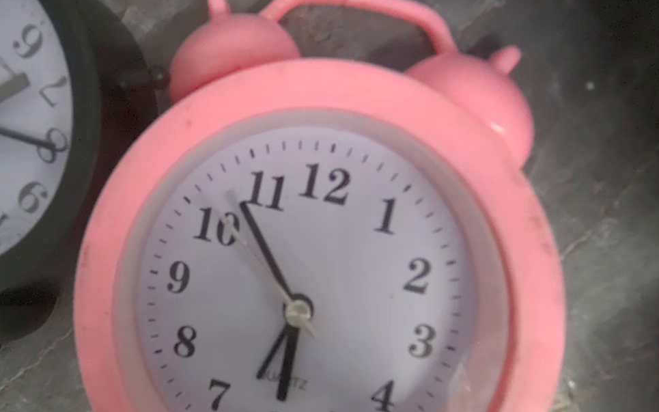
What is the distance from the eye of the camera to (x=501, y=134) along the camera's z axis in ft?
0.371

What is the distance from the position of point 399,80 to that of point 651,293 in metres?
0.096

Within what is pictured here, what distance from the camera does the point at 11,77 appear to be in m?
0.095

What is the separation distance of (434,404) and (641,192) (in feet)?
0.267

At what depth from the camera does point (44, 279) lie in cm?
10.6

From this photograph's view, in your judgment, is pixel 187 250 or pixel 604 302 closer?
pixel 187 250

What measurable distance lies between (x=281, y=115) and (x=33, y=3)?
0.060 m

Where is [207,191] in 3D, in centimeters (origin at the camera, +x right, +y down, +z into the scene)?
(-2.7, -0.3, 9.8)

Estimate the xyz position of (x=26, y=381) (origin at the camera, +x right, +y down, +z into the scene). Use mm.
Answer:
(-99, 54, 131)

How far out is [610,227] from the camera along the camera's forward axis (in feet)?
0.462

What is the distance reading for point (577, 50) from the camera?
13.9 centimetres

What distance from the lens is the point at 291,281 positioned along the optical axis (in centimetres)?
10.1

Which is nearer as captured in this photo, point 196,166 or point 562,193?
point 196,166

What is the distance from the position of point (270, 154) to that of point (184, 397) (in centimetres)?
5.6

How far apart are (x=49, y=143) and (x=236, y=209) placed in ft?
0.151

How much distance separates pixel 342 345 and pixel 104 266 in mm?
55

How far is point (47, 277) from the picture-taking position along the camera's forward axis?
103 mm

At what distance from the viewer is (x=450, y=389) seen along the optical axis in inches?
4.09

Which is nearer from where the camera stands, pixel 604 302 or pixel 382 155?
pixel 382 155

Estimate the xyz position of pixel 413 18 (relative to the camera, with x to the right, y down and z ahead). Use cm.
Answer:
(2.1, -4.7, 13.5)

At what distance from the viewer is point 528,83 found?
0.139 metres
